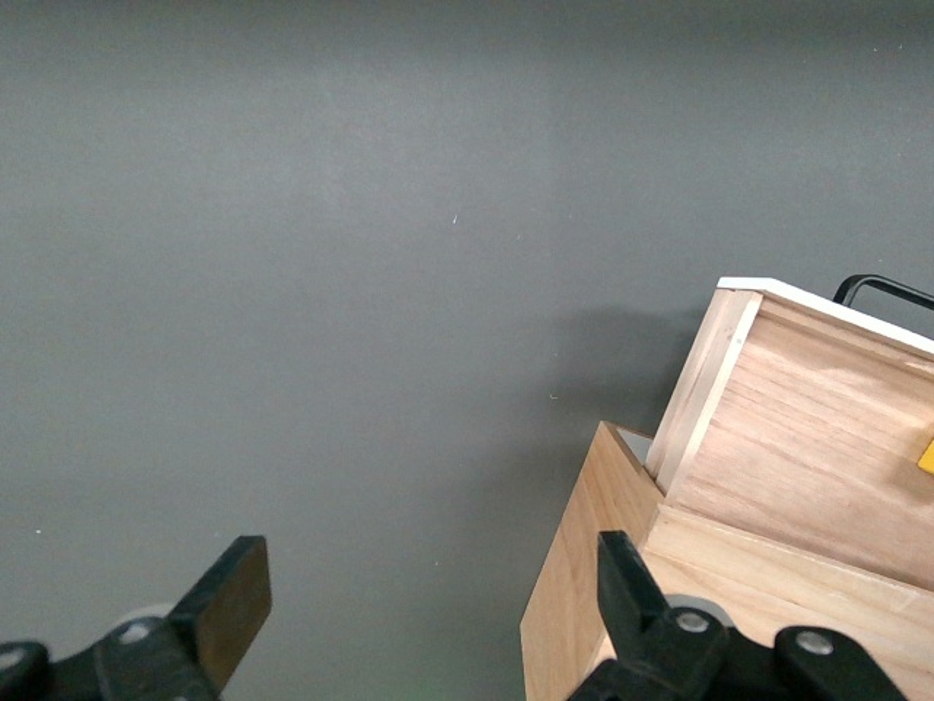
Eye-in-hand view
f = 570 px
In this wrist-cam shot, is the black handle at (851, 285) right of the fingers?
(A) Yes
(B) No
(A) Yes
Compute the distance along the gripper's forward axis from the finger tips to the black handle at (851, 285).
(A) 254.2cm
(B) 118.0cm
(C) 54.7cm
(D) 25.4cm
(D) 25.4cm
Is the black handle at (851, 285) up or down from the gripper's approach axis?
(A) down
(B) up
(B) up
